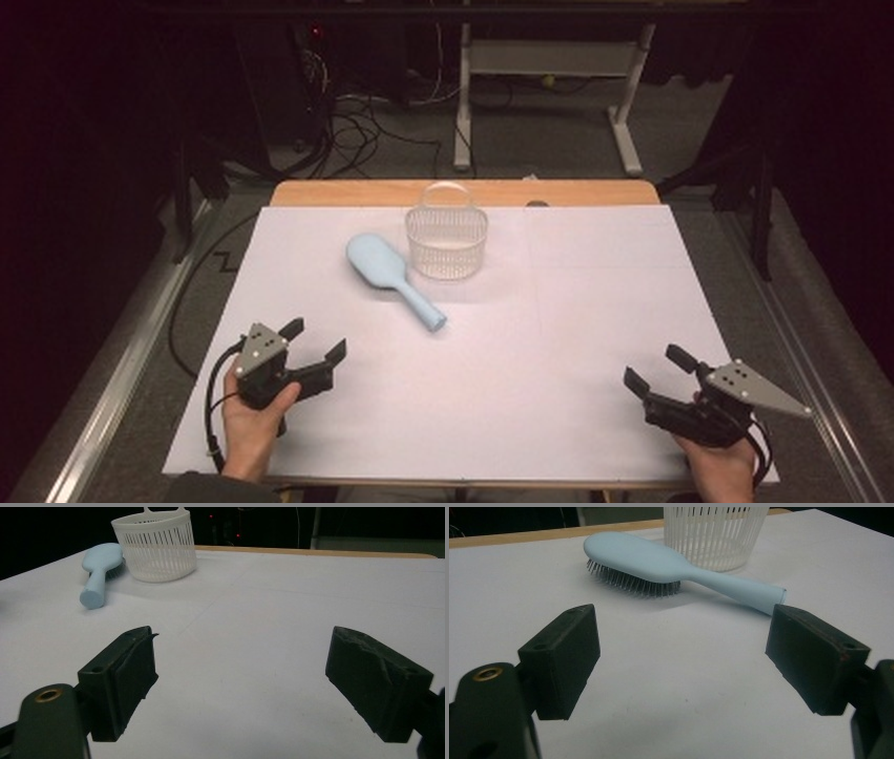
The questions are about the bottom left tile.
### Which one is closer up, the basket at (156, 549) or the spot at (378, 637)?
(a) the spot at (378, 637) (b) the basket at (156, 549)
(a) the spot at (378, 637)

### delta depth the spot at (57, 545) vs the spot at (403, 633)?
(a) 162.9 cm (b) 91.2 cm
(b) 91.2 cm

### Say the depth of the hairbrush at (100, 572).
(a) 21.9 cm (b) 62.6 cm (c) 37.0 cm (d) 105.6 cm
(c) 37.0 cm

### I'm trying to tell which is farther from the camera, the spot at (245, 632) or the spot at (297, 529).
(a) the spot at (297, 529) (b) the spot at (245, 632)
(a) the spot at (297, 529)

